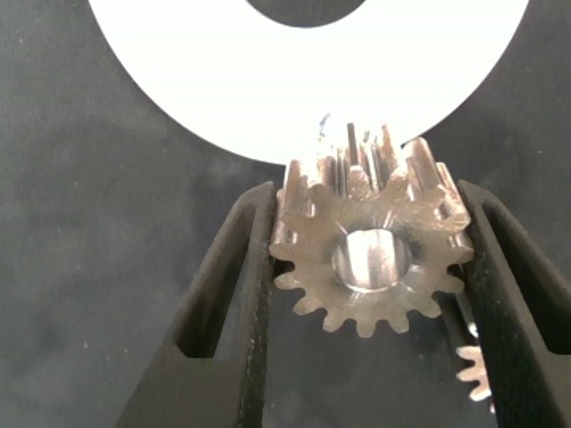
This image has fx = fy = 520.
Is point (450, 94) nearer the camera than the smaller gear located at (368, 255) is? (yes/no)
no

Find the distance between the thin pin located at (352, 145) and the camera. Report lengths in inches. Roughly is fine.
about 4 in

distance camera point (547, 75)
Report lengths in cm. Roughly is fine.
about 16 cm

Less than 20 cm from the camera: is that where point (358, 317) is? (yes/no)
yes

